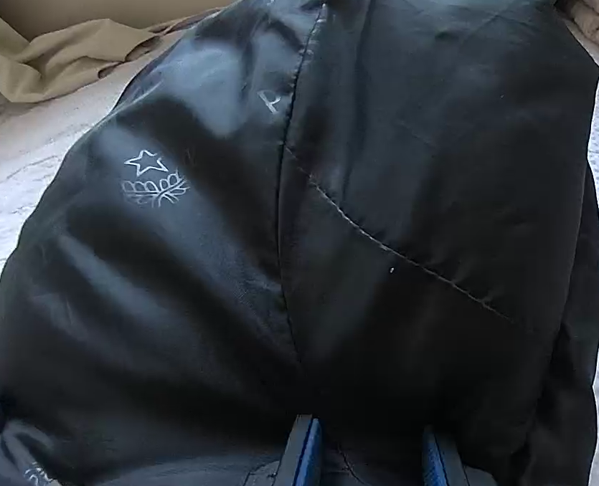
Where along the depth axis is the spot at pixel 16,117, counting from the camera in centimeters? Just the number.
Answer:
74.2
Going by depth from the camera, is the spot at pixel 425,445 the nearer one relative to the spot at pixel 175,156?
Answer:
yes
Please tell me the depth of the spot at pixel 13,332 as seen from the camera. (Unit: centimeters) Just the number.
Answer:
12.7
